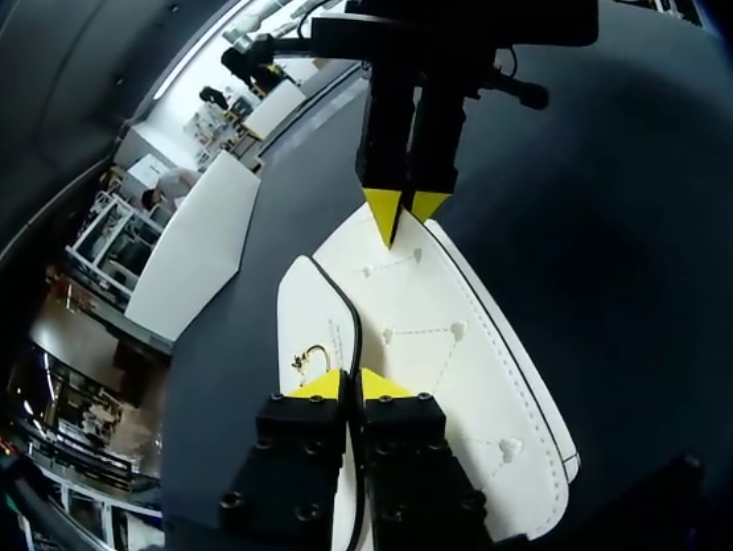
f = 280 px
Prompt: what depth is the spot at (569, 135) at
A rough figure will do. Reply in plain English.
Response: Estimated at 7 in.

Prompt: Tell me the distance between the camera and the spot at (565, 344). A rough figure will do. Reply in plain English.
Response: Looks like 5 in.

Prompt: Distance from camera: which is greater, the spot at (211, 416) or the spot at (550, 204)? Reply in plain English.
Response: Farther: the spot at (211, 416)

